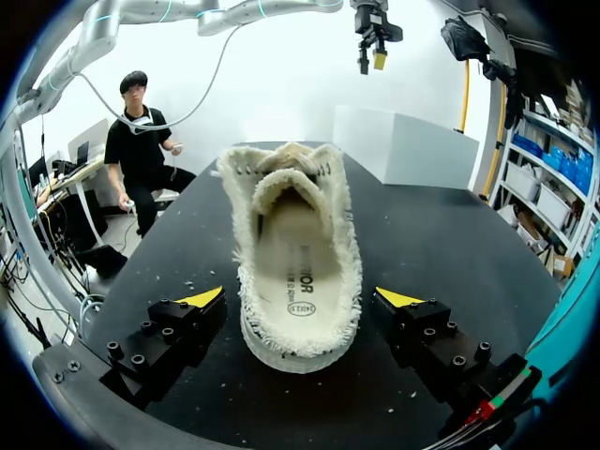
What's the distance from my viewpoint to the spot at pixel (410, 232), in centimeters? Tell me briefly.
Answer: The estimated depth of the spot at pixel (410, 232) from the camera is 22.8 cm.
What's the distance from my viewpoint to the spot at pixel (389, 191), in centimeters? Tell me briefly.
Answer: The estimated depth of the spot at pixel (389, 191) from the camera is 32.9 cm.
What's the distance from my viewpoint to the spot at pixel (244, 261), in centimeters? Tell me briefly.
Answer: The estimated depth of the spot at pixel (244, 261) from the camera is 11.1 cm.
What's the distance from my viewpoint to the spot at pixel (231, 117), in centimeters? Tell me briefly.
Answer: The estimated depth of the spot at pixel (231, 117) from the camera is 127.3 cm.
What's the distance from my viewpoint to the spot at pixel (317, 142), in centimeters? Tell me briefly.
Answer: The estimated depth of the spot at pixel (317, 142) from the camera is 65.4 cm.
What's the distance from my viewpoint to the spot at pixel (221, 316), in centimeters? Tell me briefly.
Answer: The estimated depth of the spot at pixel (221, 316) from the camera is 9.2 cm.
